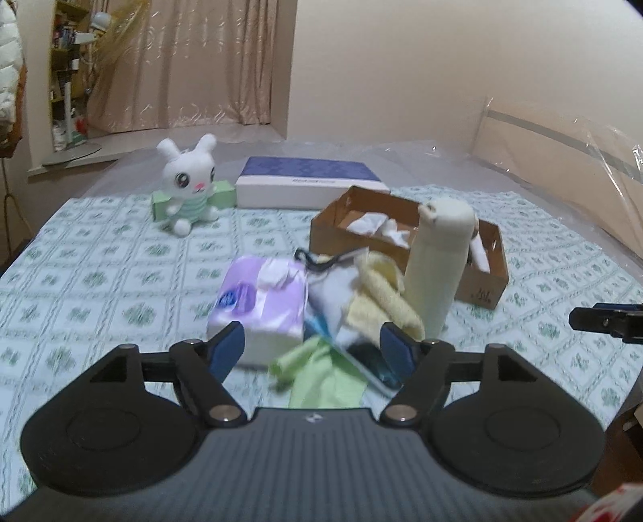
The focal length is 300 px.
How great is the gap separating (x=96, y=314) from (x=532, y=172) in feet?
5.952

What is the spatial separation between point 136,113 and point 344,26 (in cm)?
149.5

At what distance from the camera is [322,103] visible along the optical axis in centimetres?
133.6

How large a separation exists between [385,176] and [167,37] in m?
1.792

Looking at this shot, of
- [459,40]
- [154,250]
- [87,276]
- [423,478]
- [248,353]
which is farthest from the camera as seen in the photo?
[459,40]

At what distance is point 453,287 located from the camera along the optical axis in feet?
1.011

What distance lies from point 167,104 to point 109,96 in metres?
0.467

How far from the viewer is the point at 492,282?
0.392 m

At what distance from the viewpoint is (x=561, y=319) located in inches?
15.03

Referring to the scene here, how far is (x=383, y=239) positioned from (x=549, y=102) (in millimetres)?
1537

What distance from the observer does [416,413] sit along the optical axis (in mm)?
58

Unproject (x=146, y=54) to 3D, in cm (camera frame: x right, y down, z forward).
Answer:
(-114.0, -137.2, 148.6)

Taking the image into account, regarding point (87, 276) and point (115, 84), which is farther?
point (115, 84)

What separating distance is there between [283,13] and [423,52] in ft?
2.681

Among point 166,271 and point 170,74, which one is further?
point 170,74

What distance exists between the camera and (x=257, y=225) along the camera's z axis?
594 mm

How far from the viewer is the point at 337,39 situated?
1.176 m

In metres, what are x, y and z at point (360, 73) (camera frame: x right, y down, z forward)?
(0.237, -0.904, 1.291)

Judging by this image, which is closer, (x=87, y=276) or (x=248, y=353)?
(x=248, y=353)

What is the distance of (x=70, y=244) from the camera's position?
453 millimetres

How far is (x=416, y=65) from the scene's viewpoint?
1321 mm

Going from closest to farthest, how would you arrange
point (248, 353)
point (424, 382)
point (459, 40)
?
point (424, 382) → point (248, 353) → point (459, 40)

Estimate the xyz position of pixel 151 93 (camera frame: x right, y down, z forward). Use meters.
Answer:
(-1.111, -1.108, 1.637)
